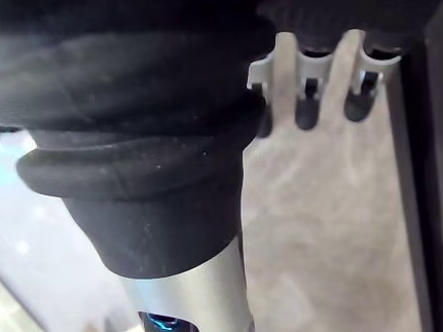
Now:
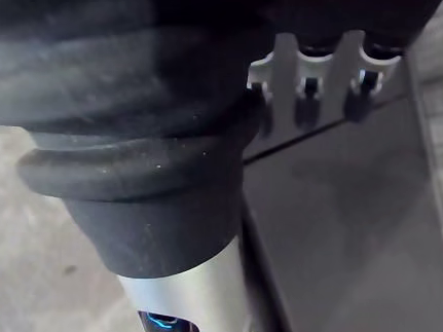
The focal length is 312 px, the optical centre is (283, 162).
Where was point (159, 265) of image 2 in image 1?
on the gripper
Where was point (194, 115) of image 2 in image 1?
on the gripper
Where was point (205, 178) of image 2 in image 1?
on the gripper
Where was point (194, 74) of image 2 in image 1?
on the gripper
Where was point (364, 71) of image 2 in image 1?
on the gripper
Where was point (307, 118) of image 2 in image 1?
on the gripper
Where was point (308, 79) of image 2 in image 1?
on the gripper
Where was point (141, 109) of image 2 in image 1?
on the gripper
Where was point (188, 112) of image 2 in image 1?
on the gripper
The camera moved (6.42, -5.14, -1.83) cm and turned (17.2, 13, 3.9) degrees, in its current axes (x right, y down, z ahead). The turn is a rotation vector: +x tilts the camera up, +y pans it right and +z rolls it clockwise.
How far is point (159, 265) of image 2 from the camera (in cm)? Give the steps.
Same point in image 1: it moves with the camera, so can't triangulate
Estimated depth ≈ 7.1 cm
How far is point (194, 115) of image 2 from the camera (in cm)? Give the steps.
Same point in image 1: it moves with the camera, so can't triangulate
Estimated depth ≈ 5.8 cm
